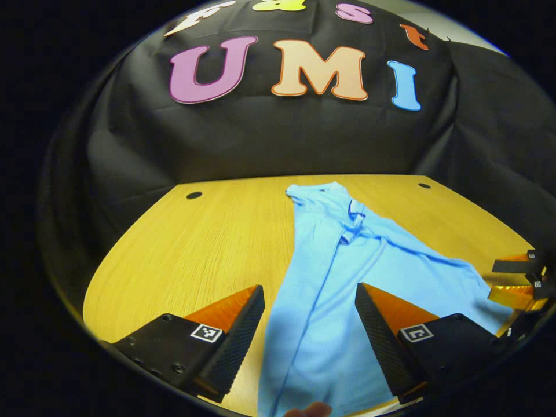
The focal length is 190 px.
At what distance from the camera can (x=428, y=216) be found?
34.5 cm

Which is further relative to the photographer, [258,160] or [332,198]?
[258,160]

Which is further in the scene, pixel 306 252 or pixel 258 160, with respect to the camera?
pixel 258 160

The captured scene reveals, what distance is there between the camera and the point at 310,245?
284 mm

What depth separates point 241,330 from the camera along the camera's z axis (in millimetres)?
84

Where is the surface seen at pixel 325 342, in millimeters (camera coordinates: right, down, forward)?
(42, 162, 143)

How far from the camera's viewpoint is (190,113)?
50.5 cm

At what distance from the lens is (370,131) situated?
21.92 inches

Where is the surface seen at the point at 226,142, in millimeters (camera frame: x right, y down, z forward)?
(-185, -252, 583)

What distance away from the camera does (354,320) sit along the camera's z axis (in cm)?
16.2

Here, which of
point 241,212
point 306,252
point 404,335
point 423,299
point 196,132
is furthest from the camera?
point 196,132

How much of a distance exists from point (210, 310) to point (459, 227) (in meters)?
0.512

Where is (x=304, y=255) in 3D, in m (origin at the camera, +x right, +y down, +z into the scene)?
(0.038, 0.080, 0.266)

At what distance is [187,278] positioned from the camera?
0.799 ft

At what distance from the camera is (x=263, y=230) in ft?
1.155

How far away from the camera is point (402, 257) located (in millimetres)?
237

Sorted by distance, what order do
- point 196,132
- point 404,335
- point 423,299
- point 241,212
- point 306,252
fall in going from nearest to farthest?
1. point 404,335
2. point 423,299
3. point 306,252
4. point 241,212
5. point 196,132

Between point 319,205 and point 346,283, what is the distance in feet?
0.777

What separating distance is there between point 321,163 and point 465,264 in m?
0.567

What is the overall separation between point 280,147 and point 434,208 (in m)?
0.534

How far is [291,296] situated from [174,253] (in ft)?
0.761

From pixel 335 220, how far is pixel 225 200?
1.022 feet
